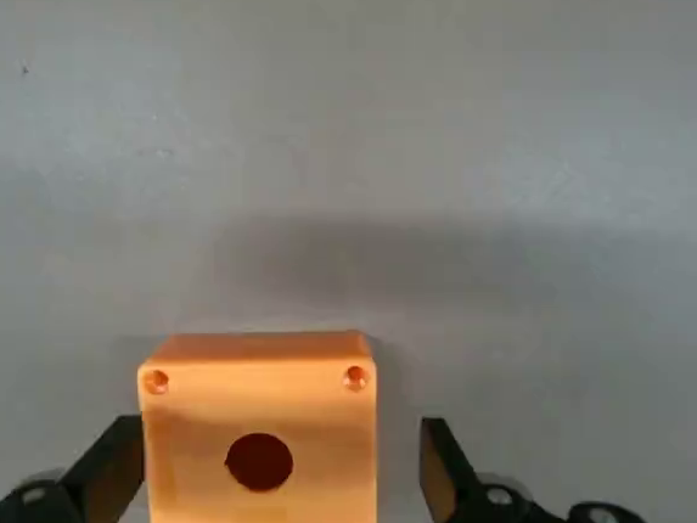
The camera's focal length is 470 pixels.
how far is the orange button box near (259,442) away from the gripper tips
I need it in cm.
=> 1.0 cm
